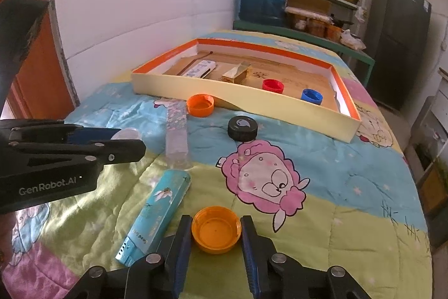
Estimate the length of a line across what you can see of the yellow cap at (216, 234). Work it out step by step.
True size ≈ 3.1 cm
Edge pixels: (216, 205), (216, 254)
Apparent size = 254 - 205 = 49 px
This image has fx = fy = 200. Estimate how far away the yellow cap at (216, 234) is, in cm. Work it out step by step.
Depth = focal length * true size / apparent size = 200 * 3.1 / 49 = 12.7 cm
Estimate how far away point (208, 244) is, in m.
0.113
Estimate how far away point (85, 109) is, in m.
0.229
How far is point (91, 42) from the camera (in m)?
0.225
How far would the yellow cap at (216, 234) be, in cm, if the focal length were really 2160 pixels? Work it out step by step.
Depth = focal length * true size / apparent size = 2160 * 3.1 / 49 = 136.7 cm
